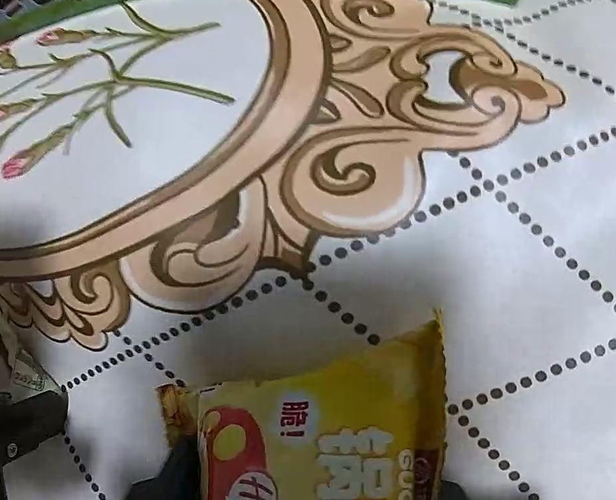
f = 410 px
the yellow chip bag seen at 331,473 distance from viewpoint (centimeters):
8
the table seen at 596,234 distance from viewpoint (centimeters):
10
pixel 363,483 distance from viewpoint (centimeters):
8
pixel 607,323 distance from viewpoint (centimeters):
9
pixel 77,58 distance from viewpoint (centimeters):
15
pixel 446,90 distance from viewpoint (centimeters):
12
